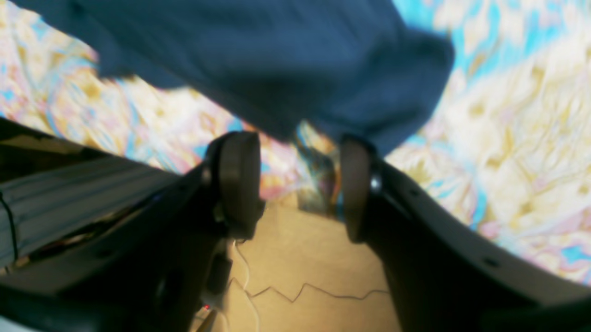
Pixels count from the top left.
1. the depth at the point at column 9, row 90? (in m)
0.211 metres
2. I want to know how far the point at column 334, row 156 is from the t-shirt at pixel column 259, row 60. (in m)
0.073 metres
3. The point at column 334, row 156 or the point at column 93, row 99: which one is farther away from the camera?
The point at column 93, row 99
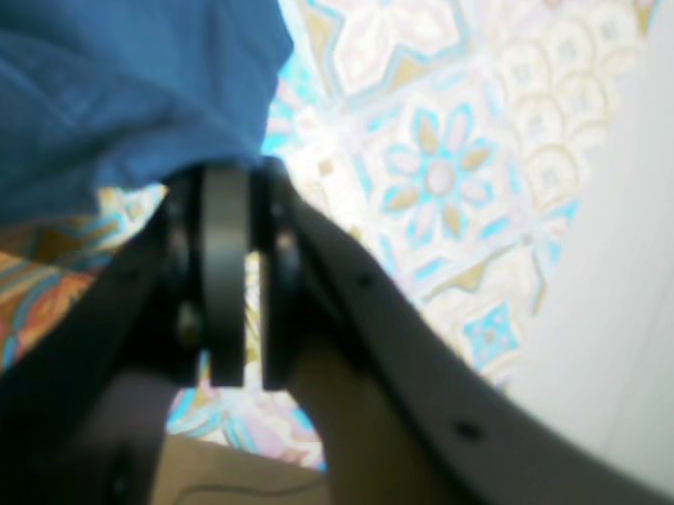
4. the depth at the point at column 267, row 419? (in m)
0.260 metres
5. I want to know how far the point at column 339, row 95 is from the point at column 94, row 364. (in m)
0.209 metres
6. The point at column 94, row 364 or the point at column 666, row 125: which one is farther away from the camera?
The point at column 666, row 125
